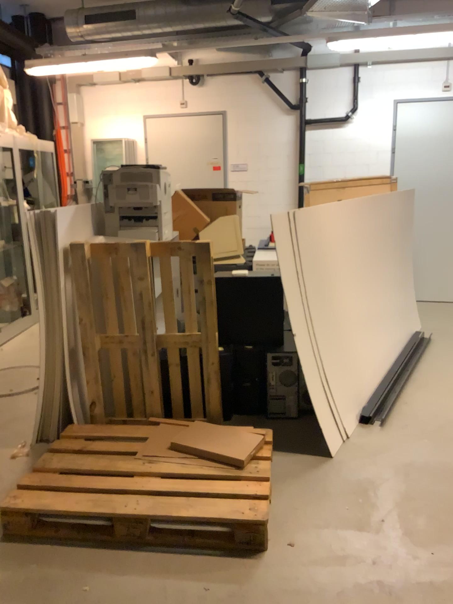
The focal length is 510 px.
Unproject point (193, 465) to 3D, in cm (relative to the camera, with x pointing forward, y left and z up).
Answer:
(249, 16, -84)

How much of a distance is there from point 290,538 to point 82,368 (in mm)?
1538

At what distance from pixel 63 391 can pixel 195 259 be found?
1149mm

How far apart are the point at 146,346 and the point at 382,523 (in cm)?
160

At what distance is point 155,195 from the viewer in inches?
136

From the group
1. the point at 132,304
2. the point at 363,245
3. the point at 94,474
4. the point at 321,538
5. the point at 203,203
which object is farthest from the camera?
the point at 203,203

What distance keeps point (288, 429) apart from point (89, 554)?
1.42m

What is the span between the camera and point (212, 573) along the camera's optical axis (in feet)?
6.64

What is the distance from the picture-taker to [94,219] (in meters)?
3.42

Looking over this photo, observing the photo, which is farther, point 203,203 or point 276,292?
point 203,203

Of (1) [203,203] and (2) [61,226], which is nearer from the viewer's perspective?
(2) [61,226]

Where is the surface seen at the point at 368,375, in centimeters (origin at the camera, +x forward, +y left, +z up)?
(371, -105, -59)

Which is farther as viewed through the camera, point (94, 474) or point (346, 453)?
point (346, 453)

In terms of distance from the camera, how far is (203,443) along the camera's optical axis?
2654 mm

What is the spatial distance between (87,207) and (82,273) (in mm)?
585

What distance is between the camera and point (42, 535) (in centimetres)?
226

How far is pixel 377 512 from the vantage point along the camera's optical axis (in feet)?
7.72

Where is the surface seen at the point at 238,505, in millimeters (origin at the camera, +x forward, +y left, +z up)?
(2246, -57, -931)

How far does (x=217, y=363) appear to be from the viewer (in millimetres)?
3297

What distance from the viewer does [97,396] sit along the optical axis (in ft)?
10.3

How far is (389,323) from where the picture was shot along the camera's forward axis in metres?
4.35

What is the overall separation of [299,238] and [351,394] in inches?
44.2

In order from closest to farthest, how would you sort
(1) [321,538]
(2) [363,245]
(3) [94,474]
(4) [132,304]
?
(1) [321,538] → (3) [94,474] → (4) [132,304] → (2) [363,245]
